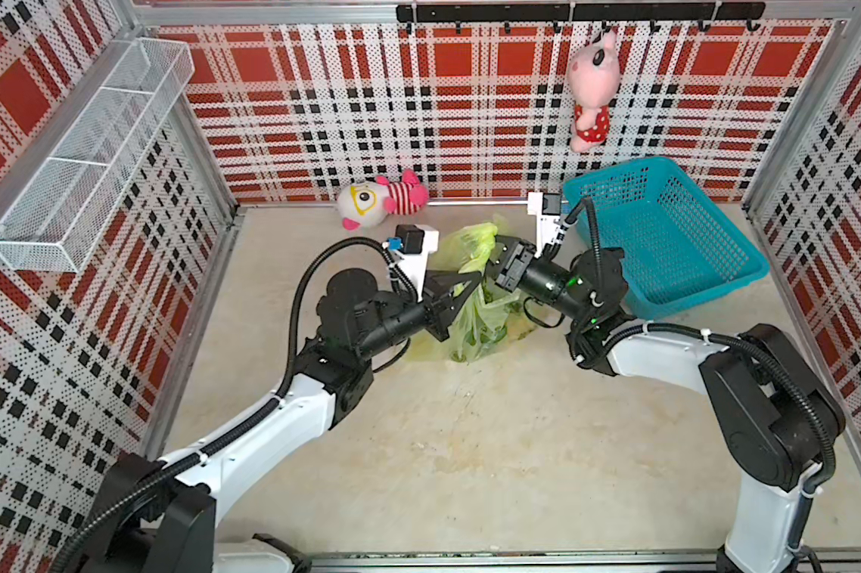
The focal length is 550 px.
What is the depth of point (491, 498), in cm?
83.8
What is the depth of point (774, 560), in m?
0.611
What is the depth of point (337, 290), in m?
0.617
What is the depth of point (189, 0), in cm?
91.4
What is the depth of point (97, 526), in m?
0.405
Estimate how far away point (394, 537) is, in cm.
81.0
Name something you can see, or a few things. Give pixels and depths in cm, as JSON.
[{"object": "pink hanging plush toy", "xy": [592, 72], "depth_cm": 92.3}, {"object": "white wire mesh shelf", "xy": [54, 226], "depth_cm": 69.5}, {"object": "black hook rail", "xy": [651, 13], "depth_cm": 89.4}]
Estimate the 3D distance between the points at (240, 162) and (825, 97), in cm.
115.7
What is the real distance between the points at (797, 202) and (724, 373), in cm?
78.0
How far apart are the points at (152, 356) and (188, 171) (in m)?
0.377
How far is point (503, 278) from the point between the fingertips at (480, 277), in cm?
3.6
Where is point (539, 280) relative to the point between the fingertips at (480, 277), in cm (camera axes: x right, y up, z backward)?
8.2, -0.4, 0.5
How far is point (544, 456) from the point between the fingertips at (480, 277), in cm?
33.4
